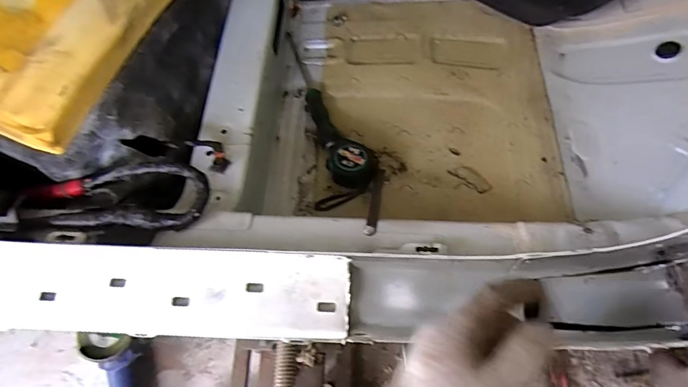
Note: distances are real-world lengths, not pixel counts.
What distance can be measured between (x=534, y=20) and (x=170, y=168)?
62.9 centimetres

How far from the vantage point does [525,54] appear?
0.72m

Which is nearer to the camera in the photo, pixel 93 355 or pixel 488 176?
pixel 488 176

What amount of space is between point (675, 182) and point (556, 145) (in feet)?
0.50

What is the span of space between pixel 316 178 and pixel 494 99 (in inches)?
12.01

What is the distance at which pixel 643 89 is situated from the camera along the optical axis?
659 millimetres

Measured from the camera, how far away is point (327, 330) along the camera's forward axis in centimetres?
45.0

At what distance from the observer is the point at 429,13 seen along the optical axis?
0.79 meters

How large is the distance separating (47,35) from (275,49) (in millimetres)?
330

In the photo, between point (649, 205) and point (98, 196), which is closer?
point (98, 196)

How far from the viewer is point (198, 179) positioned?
0.50 meters

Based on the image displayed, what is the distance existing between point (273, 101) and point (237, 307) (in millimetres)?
349

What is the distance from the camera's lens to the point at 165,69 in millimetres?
593

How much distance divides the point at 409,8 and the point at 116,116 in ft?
1.77

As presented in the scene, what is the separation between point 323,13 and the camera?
0.81 meters

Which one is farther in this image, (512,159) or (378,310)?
(512,159)

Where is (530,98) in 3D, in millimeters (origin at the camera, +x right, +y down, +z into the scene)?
(292, -149, 686)

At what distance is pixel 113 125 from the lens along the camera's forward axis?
1.710 ft

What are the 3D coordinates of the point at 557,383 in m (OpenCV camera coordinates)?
(0.398, 0.354, 0.815)

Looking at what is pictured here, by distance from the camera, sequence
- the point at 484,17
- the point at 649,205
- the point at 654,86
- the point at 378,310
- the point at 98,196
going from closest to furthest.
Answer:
the point at 378,310 < the point at 98,196 < the point at 649,205 < the point at 654,86 < the point at 484,17

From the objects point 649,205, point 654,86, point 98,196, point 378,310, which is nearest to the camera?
point 378,310

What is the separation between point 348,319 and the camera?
452 mm

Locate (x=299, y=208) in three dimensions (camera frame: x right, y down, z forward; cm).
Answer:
(-6.4, 2.3, 63.8)
